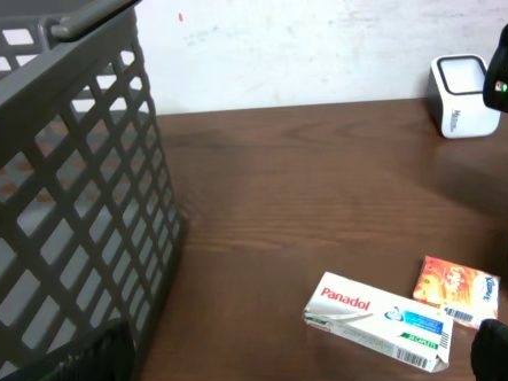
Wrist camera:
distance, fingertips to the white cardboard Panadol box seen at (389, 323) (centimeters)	25.8
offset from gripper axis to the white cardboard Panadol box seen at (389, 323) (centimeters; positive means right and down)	7.8, 16.6
